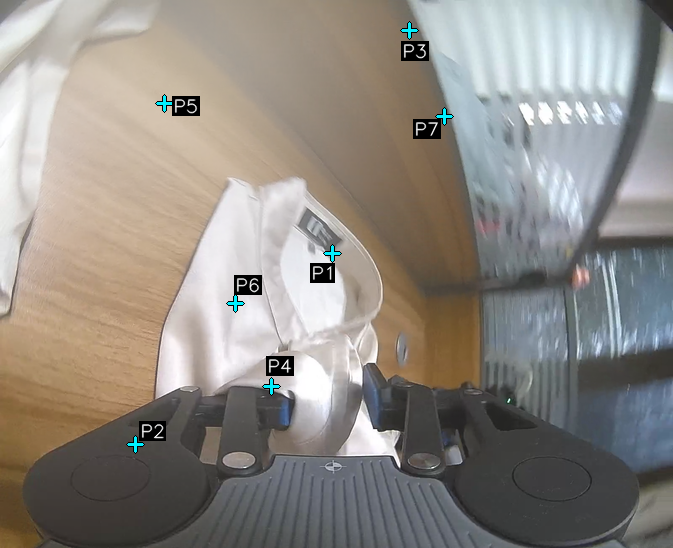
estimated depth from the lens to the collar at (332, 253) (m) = 0.250
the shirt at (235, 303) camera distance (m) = 0.149
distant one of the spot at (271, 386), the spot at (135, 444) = spot at (271, 386)
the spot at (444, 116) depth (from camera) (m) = 0.208
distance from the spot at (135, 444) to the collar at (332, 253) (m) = 0.212
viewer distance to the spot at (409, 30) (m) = 0.139
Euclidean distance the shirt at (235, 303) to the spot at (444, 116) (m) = 0.203
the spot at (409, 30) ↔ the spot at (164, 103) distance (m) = 0.147
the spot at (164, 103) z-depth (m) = 0.114
